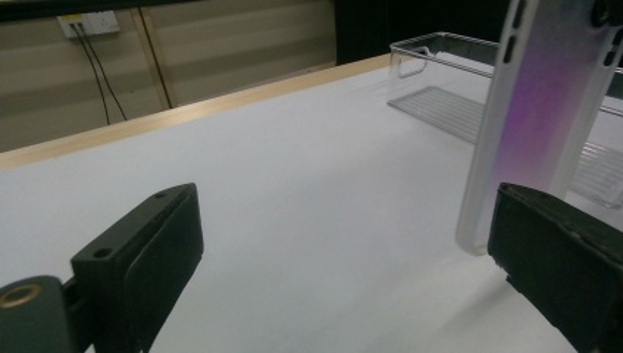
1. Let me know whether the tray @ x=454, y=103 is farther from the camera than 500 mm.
no
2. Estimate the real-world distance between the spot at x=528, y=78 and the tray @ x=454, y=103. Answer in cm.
27.0 cm
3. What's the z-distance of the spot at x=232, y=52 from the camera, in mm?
1491 mm
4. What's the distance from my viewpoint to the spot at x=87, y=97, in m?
1.208 m
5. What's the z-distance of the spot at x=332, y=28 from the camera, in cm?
176.7 cm
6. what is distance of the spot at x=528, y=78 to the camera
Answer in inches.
5.6 in
